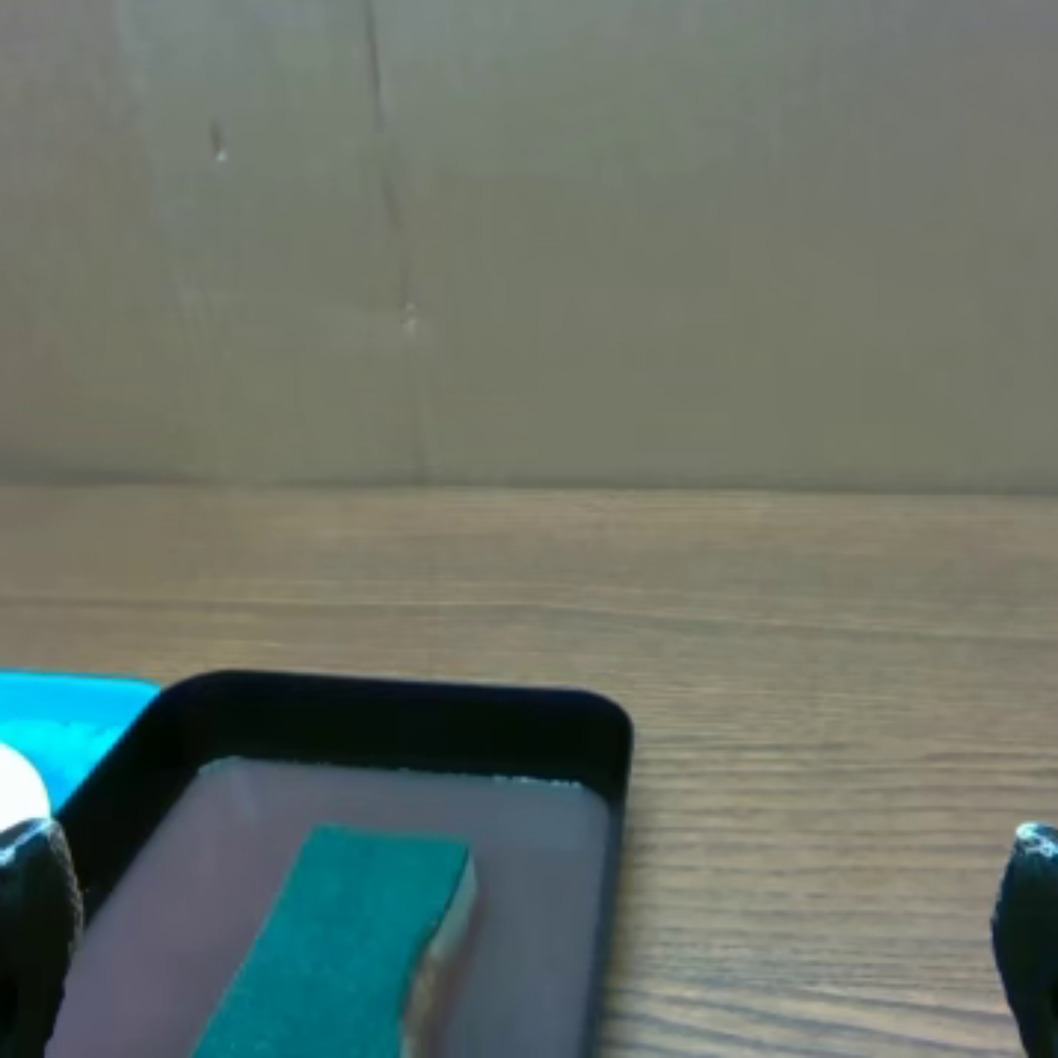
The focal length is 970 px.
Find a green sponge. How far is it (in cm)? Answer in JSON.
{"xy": [333, 988], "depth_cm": 25.9}
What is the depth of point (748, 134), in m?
0.524
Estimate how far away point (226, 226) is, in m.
0.592
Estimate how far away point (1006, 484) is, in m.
0.593
